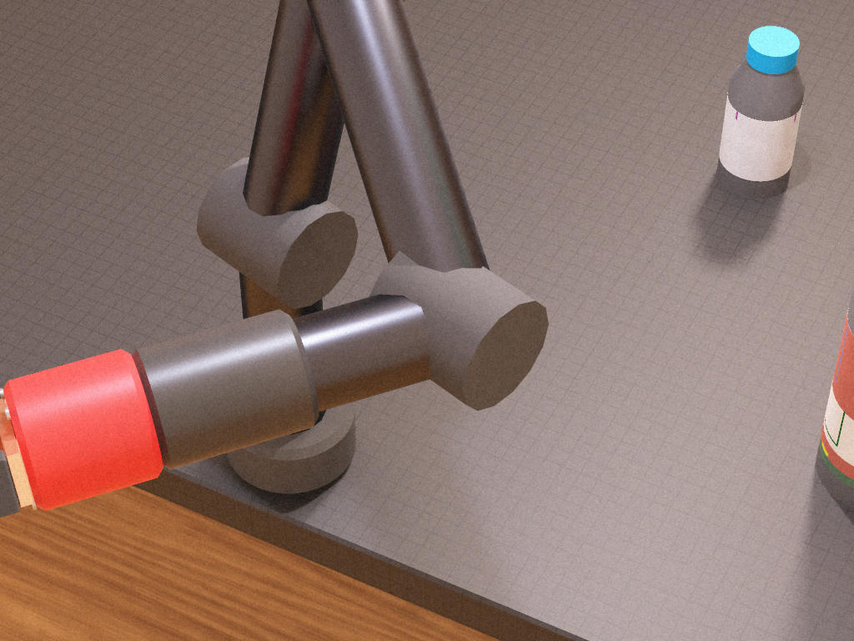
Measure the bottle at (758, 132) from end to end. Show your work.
True size ≈ 11.1 cm
Opposite edges: (748, 198), (776, 27)
Size in the image = √((776 − 748)² + (198 − 27)²) = 173 px
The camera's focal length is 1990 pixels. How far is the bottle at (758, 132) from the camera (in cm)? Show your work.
Depth = focal length × true size / size in the image = 1990 × 11.1 / 173 = 127.7 cm
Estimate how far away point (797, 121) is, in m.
1.209
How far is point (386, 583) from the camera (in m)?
1.052
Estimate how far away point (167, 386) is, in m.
0.808
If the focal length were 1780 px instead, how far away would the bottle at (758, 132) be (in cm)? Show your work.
Depth = focal length × true size / size in the image = 1780 × 11.1 / 173 = 114.2 cm
